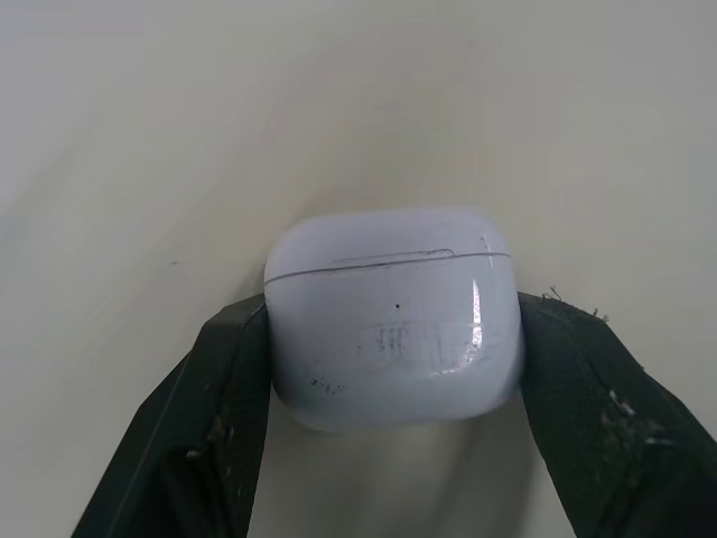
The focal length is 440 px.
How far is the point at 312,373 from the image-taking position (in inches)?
3.24

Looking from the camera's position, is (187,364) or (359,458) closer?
(187,364)

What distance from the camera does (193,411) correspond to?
6.3cm

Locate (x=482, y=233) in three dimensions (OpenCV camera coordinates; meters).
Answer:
(0.024, -0.007, 0.088)

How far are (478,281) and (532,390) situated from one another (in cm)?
2.3

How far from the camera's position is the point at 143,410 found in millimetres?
64

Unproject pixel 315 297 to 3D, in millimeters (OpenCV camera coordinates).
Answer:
(-9, 5, 84)

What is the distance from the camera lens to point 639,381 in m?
0.06

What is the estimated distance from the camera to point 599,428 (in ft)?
0.21

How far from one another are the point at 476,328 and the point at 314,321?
30 mm

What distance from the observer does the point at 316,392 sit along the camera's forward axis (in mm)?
82

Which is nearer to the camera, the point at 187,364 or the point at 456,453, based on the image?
the point at 187,364

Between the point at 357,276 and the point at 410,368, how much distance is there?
0.064 feet

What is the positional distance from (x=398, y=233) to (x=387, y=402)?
0.105ft

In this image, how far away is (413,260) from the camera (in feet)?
0.28

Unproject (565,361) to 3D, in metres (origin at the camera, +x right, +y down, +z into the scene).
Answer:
(0.034, 0.015, 0.073)

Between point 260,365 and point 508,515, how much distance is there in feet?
0.20

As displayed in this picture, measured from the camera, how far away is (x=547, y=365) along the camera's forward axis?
0.08 metres

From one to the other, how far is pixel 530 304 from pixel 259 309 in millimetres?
54

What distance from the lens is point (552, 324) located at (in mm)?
79
